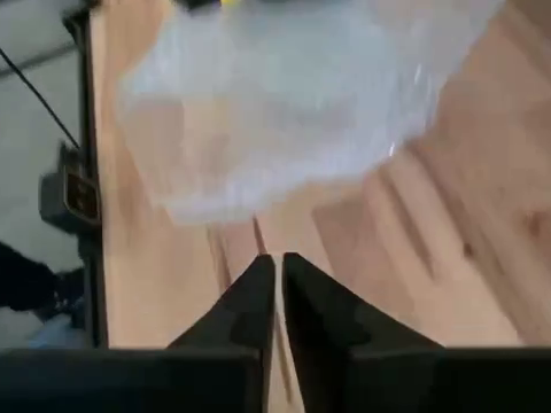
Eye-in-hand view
How far from the camera would you say point x=333, y=230 is in millimetres?
294
the depth at point x=319, y=137 in millimetres?
331
Give the depth of point x=359, y=57 relative to the camera. Measure in millimetres.
361
What depth would a depth sensor at the camera report for point x=388, y=53 in millimetres?
357
Report the depth value at point x=230, y=193. Measure in millimetres.
323
How far is point x=230, y=193 from point x=319, y=137 in millimetres?
93
Point x=370, y=288 closer than point x=307, y=266? (Y/N)
N
